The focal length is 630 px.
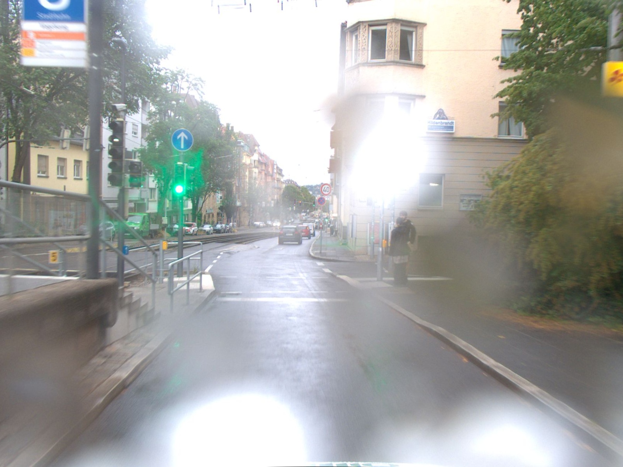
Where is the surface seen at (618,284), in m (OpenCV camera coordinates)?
(5.09, 0.81, 10.40)

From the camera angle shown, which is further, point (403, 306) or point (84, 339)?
point (403, 306)

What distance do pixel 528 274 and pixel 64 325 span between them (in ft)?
29.5

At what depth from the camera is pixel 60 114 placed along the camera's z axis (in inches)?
1330

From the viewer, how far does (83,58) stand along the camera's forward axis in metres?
7.10

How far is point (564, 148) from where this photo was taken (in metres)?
9.66

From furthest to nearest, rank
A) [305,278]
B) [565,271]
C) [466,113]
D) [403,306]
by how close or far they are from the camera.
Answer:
[466,113] > [305,278] > [403,306] > [565,271]

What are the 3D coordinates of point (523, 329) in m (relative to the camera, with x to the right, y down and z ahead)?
(2.98, 1.28, 8.79)

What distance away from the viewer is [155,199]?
7854cm

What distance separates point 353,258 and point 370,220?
2.51 m

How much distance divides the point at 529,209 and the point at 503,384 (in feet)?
16.6

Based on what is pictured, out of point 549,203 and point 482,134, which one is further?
point 482,134

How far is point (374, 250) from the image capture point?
27.5 metres

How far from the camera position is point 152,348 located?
24.2ft

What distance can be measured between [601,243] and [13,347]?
320 inches

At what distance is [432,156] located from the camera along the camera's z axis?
1138 inches

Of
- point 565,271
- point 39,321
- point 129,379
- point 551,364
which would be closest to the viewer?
point 39,321

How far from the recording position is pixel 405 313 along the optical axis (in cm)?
1116

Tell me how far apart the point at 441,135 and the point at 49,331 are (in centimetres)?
2549

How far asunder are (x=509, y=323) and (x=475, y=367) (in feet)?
9.35

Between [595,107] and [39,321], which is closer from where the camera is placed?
[39,321]

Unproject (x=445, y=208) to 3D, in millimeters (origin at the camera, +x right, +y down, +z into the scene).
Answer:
(6190, -1119, 29067)

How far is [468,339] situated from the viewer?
26.4 feet
